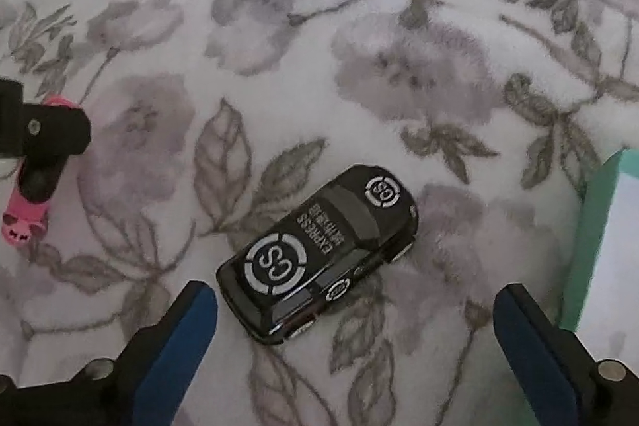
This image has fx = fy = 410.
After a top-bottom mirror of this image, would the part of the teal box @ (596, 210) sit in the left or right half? right
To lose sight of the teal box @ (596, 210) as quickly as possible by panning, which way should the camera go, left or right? left
